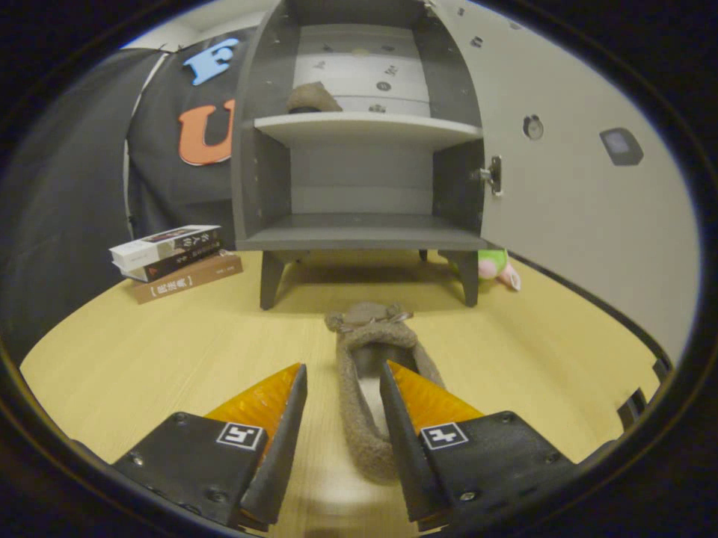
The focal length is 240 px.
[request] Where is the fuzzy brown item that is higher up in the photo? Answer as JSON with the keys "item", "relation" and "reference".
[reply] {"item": "fuzzy brown item", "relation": "on", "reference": "white shelf of the grey cabinet"}
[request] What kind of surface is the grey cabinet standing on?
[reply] It is standing on a light yellow surface that looks like wood.
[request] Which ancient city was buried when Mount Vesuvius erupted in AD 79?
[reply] Pompeii was buried by the eruption, along with nearby towns such as Herculaneum.
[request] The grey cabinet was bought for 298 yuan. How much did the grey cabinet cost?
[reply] The grey cabinet cost 298 yuan.
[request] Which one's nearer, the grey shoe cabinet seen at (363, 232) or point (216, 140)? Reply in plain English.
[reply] The grey shoe cabinet seen at (363, 232) is closest.
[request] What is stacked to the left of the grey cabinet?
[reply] It is a small stack of books.
